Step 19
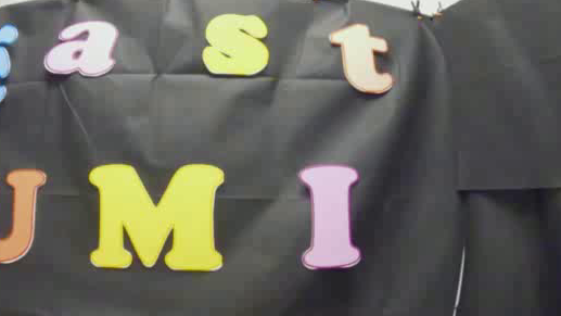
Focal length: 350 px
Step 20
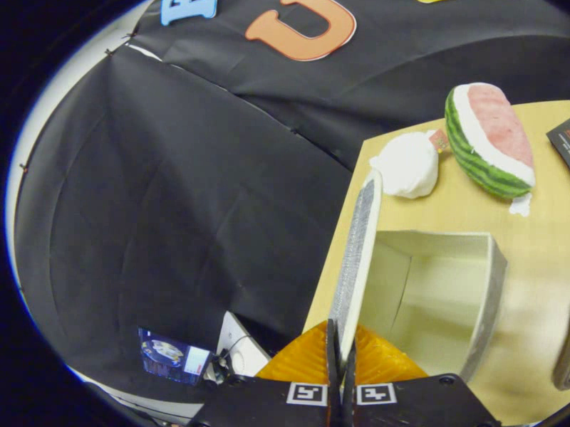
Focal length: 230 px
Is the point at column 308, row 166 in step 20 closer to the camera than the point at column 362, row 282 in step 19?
Nope.
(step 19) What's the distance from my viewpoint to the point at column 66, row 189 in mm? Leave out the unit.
830
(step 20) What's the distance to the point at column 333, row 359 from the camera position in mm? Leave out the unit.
91
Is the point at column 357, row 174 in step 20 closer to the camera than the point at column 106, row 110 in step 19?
Yep.
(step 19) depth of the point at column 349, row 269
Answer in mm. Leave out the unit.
876
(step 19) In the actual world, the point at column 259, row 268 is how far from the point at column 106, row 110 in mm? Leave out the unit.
657
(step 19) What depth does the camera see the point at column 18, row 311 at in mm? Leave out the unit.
687
